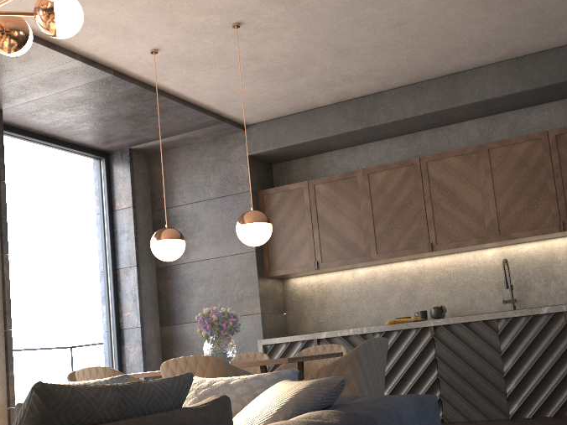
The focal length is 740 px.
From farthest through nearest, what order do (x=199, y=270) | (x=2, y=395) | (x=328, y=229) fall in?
(x=199, y=270) > (x=328, y=229) > (x=2, y=395)

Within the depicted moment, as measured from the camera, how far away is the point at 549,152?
19.9ft

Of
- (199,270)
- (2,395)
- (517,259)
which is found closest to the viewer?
(2,395)

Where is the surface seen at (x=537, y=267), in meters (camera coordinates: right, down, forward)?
(2.22, 0.48, 6.32)

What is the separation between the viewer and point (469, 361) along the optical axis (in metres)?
5.94

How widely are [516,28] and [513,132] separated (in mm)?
1245

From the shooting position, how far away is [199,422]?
1887 millimetres

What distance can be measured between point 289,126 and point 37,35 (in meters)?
2.65

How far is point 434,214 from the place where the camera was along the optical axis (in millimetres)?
6482

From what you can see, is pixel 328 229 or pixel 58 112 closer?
pixel 58 112

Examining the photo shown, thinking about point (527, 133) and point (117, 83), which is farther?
point (527, 133)

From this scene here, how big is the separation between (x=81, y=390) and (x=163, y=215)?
6.14 meters

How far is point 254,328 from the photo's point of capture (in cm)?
706

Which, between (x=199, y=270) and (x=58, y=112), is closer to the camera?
(x=58, y=112)

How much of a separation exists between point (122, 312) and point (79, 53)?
9.48 ft

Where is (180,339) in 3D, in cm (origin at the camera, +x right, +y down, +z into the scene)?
(-102, 128, 746)

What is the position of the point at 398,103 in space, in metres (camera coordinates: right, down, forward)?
(1.03, -0.97, 6.63)

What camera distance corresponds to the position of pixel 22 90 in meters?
5.93

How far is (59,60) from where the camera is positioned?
5.44 m

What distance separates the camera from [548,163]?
19.8 ft

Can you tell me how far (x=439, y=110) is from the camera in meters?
6.43

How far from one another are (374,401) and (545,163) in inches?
161

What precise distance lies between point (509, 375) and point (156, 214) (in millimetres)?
3931
